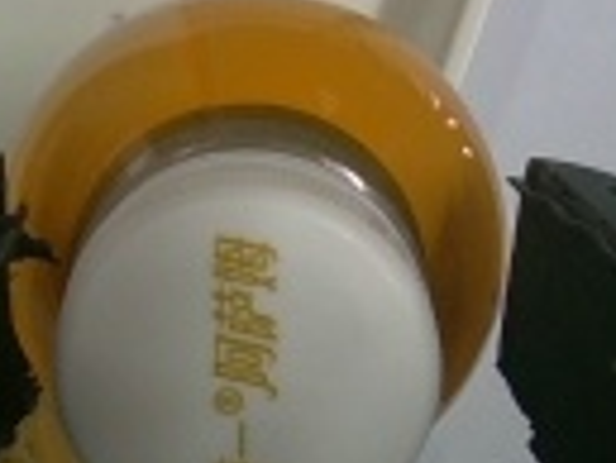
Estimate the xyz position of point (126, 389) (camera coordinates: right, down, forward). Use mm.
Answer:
(-16, 13, 88)

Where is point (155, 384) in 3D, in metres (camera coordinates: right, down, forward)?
(-0.013, 0.013, 0.088)

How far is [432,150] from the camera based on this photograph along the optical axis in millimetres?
109

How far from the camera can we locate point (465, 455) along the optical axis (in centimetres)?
26.0

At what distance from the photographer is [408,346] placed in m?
0.088

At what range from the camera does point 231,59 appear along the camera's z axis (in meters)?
0.103

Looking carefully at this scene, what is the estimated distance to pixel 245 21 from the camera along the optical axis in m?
0.104

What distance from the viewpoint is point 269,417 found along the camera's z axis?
0.293 feet

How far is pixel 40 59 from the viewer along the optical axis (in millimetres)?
233

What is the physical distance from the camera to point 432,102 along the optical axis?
0.109 metres

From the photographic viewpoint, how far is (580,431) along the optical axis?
3.78 inches
